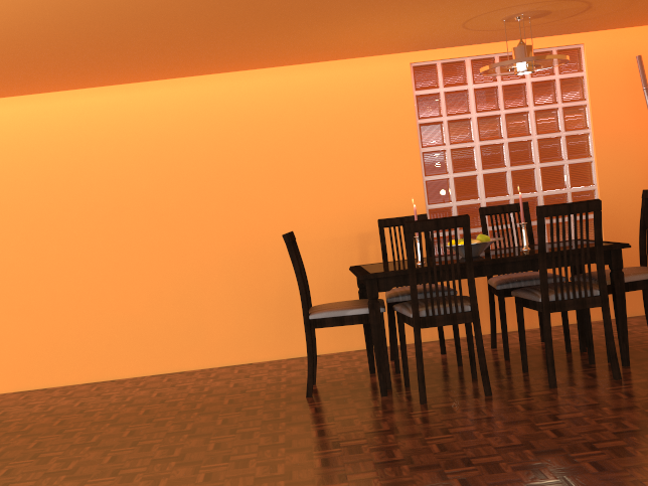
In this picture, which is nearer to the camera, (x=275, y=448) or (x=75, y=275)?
(x=275, y=448)

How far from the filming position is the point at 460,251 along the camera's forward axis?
437 cm

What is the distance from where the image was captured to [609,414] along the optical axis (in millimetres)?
3374

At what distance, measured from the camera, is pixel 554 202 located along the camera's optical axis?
5550 millimetres

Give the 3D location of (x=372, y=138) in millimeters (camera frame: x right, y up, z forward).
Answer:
(299, 641, 5478)

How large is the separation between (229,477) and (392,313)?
1706 mm

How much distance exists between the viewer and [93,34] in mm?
3668

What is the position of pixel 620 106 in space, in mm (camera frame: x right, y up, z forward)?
(1831, 845, 5531)

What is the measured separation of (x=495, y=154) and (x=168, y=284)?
217 centimetres

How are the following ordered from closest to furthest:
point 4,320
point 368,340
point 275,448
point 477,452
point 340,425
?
point 477,452 → point 275,448 → point 340,425 → point 368,340 → point 4,320

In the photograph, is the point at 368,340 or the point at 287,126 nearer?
the point at 368,340

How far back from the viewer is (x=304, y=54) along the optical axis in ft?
15.5

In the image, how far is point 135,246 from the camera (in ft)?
17.9

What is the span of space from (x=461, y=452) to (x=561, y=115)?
3.04m

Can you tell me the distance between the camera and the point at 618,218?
5556mm

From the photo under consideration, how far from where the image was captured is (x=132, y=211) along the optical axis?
543 cm

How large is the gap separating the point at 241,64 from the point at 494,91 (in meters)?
1.65

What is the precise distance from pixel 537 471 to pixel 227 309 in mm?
2980

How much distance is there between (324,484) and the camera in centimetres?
292

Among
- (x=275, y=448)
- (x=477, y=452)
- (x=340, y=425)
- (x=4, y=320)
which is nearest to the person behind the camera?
(x=477, y=452)

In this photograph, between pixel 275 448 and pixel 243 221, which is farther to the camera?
pixel 243 221

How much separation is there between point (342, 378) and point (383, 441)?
1312 mm

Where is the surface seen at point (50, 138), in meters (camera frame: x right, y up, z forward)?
(-1.65, 0.63, 5.40)
